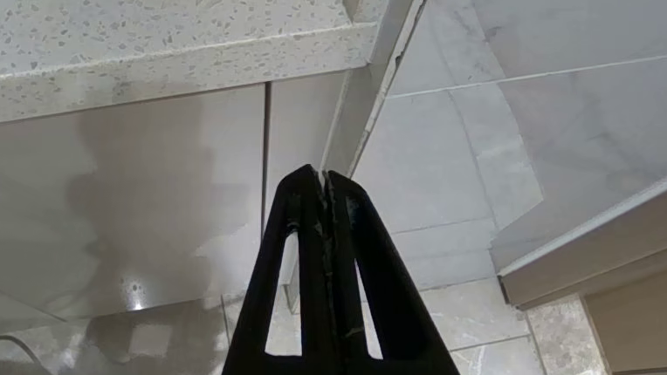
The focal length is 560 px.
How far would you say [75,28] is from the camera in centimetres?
26.1

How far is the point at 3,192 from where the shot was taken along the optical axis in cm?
41.3

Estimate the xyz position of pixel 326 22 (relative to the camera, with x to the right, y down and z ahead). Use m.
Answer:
(-0.005, -0.080, 0.279)

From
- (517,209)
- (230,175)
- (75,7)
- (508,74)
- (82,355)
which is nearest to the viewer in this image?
(75,7)

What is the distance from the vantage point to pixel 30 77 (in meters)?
0.254

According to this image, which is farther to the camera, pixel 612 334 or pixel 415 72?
pixel 612 334

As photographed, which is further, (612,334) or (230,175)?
(612,334)

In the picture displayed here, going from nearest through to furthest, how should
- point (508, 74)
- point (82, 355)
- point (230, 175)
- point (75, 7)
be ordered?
point (75, 7), point (508, 74), point (230, 175), point (82, 355)

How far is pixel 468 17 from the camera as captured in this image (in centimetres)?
29.2

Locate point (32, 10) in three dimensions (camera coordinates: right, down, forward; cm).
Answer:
(-14.6, -8.6, 26.1)

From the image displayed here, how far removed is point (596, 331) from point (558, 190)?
0.460m

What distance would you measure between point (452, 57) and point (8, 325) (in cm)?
85.2

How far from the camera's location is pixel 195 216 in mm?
565

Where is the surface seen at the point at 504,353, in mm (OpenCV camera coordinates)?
(283, 281, 971)

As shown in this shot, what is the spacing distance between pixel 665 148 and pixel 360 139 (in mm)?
327

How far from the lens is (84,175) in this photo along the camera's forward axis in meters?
0.419

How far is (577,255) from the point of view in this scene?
825 millimetres

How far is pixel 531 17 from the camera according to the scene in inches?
12.11

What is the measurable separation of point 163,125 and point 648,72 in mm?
323

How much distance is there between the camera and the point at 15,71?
0.249m

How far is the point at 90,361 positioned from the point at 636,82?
0.898m

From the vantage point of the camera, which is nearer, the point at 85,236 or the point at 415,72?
the point at 415,72

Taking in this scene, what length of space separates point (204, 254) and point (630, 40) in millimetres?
510
